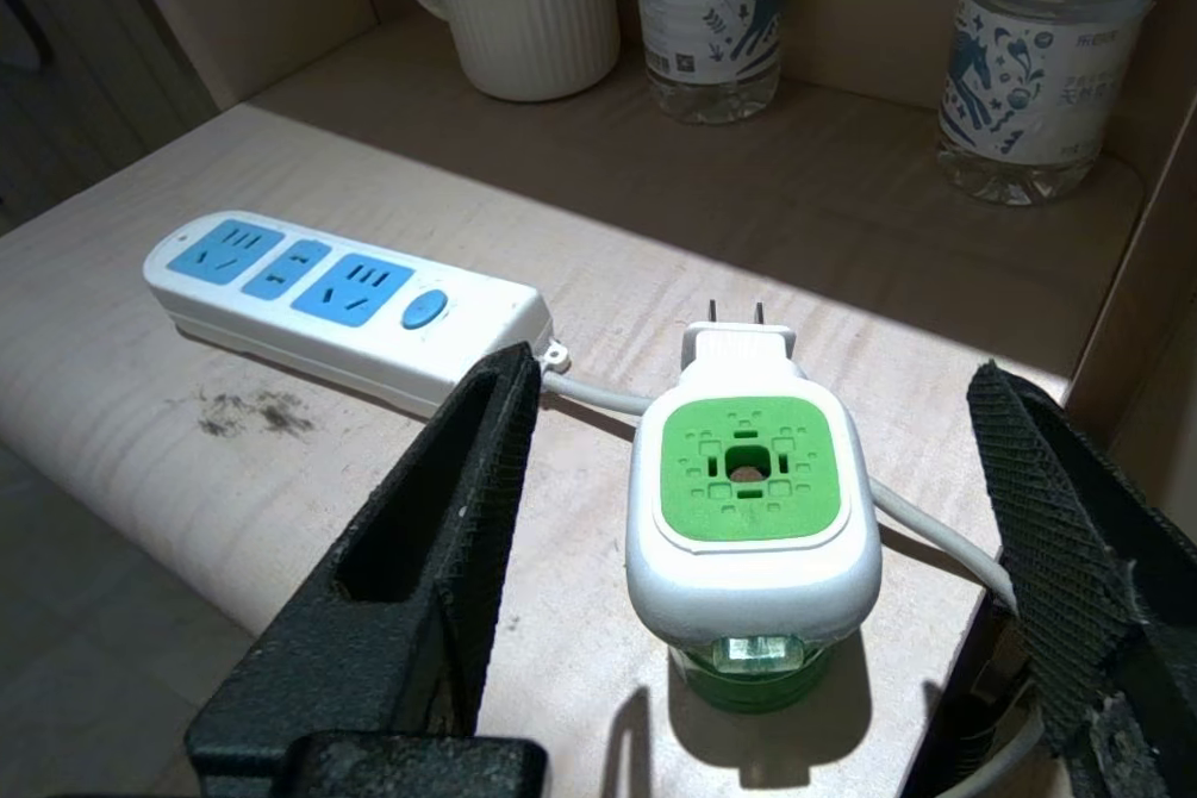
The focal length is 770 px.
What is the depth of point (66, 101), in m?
0.884
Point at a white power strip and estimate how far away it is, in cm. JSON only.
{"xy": [373, 317], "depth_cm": 28.3}
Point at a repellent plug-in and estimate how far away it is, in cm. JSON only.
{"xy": [754, 529], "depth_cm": 15.1}
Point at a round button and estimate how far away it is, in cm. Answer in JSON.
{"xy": [426, 309], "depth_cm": 28.1}
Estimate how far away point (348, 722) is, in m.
0.062
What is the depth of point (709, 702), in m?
0.204
